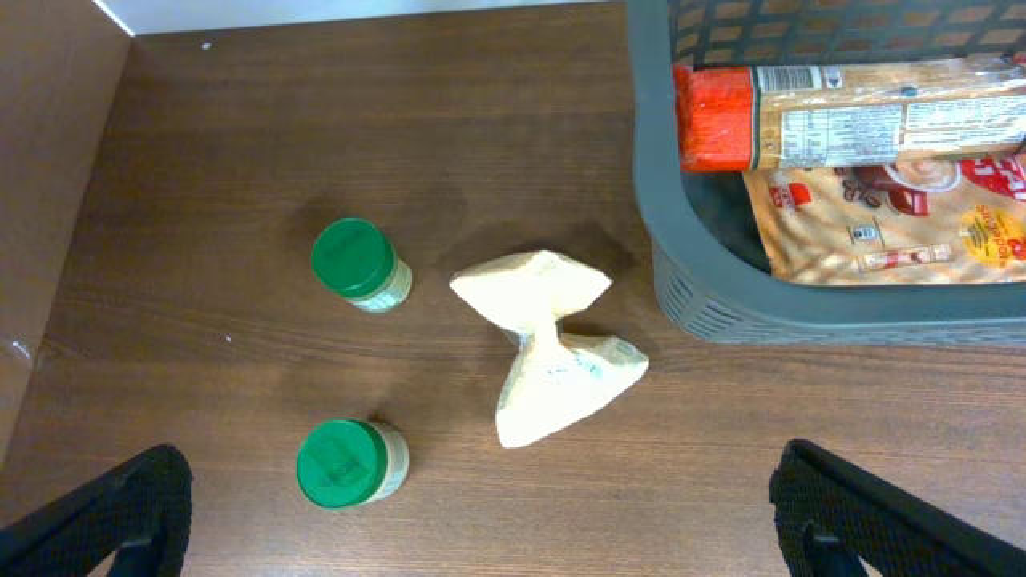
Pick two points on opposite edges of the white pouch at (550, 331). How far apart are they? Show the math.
Actual size ≈ 14.4 cm
Opposite edges: (525, 254), (580, 418)
Size in the image = √((580 − 525)² + (418 − 254)²) = 173 px
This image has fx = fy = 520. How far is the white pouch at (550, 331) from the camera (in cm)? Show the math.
Distance = focal length × actual size ÷ size in the image = 520 × 14.4 ÷ 173 = 43.3 cm
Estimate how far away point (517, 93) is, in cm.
57.0
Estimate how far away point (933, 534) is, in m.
0.06
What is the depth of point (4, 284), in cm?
52.2
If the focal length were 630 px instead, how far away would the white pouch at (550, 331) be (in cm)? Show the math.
Distance = focal length × actual size ÷ size in the image = 630 × 14.4 ÷ 173 = 52.4 cm
